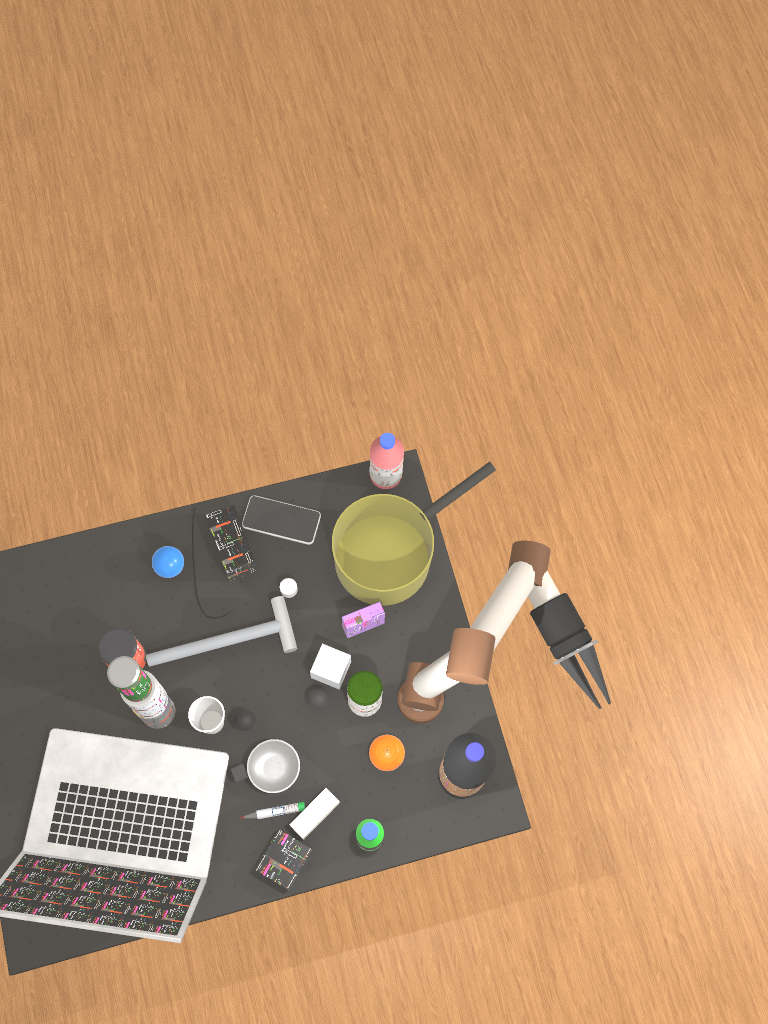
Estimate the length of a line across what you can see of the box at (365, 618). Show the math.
Physical size ≈ 8.3 cm
Endpoints: (343, 628), (383, 612)
Size in pixels = √((383 - 343)² + (628 - 612)²) = 43 px
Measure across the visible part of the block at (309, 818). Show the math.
Physical size ≈ 9.5 cm
Endpoints: (296, 832), (333, 795)
Size in pixels = √((333 - 296)² + (832 - 795)²) = 52 px
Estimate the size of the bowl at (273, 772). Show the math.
Physical size ≈ 9.9 cm
Endpoints: (273, 739), (273, 792)
Size in pixels = 792 - 739 = 53 px
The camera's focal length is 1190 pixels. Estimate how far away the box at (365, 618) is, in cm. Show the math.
Depth = focal length · physical size / size in pixels = 1190 · 8.3 / 43 = 229.7 cm
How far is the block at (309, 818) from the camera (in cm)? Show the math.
Depth = focal length · physical size / size in pixels = 1190 · 9.5 / 52 = 217.4 cm
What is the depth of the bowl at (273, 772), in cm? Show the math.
Depth = focal length · physical size / size in pixels = 1190 · 9.9 / 53 = 222.3 cm
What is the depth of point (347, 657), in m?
2.300
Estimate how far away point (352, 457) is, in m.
3.396
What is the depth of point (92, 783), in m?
2.260
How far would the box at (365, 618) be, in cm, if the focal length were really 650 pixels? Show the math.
Depth = focal length · physical size / size in pixels = 650 · 8.3 / 43 = 125.5 cm
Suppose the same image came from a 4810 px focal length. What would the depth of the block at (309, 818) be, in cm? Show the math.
Depth = focal length · physical size / size in pixels = 4810 · 9.5 / 52 = 878.8 cm
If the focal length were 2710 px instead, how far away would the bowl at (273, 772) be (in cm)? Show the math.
Depth = focal length · physical size / size in pixels = 2710 · 9.9 / 53 = 506.2 cm
